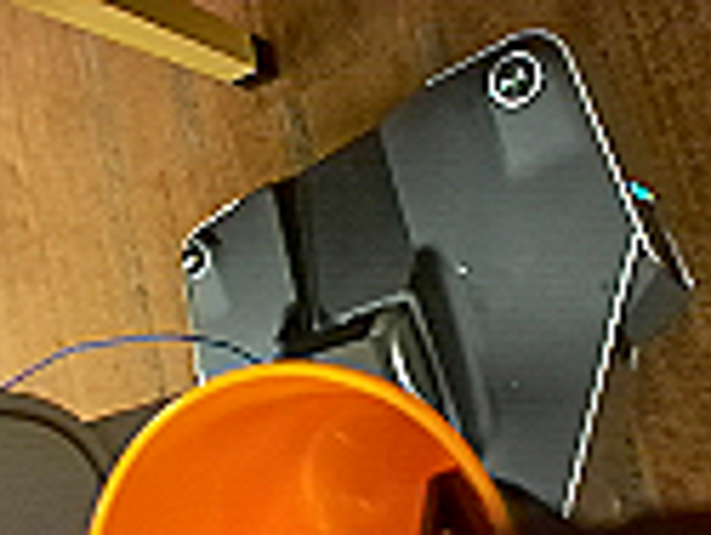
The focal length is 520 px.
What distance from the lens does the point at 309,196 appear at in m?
0.742

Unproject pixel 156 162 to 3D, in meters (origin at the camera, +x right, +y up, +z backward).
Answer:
(-0.488, 0.261, -1.304)

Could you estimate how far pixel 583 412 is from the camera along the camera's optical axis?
1.519 ft

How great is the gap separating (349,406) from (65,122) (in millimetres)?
1662

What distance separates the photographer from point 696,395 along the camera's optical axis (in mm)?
676

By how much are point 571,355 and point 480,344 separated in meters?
0.091

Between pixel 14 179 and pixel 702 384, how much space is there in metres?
1.933

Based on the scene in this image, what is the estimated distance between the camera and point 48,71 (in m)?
1.559

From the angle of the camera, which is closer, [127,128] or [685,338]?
[685,338]

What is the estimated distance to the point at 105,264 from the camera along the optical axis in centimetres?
146.4

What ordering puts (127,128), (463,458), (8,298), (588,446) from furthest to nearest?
(8,298), (127,128), (588,446), (463,458)

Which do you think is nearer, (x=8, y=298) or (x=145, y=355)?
(x=145, y=355)

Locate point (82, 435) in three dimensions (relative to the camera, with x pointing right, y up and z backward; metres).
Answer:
(-0.137, -0.085, -0.270)

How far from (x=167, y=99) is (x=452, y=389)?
42.15 inches

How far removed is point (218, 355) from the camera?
78.1cm

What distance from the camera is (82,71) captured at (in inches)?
57.51

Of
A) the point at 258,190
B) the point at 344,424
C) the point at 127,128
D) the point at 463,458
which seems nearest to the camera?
the point at 463,458

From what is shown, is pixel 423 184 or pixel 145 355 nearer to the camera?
pixel 423 184

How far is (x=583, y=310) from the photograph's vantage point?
0.469 m

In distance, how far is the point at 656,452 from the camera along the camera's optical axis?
0.708 meters

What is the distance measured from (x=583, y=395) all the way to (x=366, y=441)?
372 mm

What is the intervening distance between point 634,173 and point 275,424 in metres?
0.484

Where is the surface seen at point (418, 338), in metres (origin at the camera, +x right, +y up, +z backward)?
(0.064, -0.073, -0.519)
